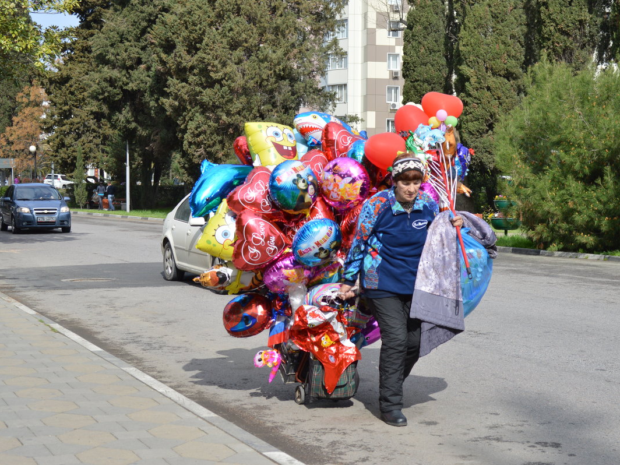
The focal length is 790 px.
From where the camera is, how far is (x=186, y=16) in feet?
125

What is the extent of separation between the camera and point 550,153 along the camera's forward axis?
21443 mm

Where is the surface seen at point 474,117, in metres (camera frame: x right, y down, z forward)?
(7.01, -4.90, 33.52)

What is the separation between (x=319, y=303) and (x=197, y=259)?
781 cm

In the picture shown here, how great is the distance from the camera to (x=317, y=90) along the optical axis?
40.1 meters

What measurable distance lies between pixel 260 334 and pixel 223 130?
2981 centimetres

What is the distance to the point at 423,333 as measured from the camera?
5.60 metres

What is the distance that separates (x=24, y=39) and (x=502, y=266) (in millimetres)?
13413

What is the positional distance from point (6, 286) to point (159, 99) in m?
28.7

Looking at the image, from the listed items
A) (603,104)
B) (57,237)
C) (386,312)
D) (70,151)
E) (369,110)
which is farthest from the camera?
(369,110)

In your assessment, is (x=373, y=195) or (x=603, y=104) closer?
(x=373, y=195)

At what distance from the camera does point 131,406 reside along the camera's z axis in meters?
5.72

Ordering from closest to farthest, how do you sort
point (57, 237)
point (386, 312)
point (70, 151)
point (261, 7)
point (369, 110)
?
point (386, 312)
point (57, 237)
point (261, 7)
point (70, 151)
point (369, 110)

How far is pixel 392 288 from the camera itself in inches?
214

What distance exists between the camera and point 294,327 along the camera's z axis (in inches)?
229

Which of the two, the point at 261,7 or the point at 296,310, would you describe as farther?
the point at 261,7

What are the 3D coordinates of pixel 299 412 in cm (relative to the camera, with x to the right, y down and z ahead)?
(-8, 137, 599)

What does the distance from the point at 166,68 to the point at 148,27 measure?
17.7 feet

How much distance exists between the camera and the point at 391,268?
547 centimetres

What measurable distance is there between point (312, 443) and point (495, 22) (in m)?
30.4

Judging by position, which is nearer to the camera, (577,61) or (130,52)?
(577,61)

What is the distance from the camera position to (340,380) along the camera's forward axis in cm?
581

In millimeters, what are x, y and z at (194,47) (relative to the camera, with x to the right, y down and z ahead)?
(-5686, -9094, 38727)
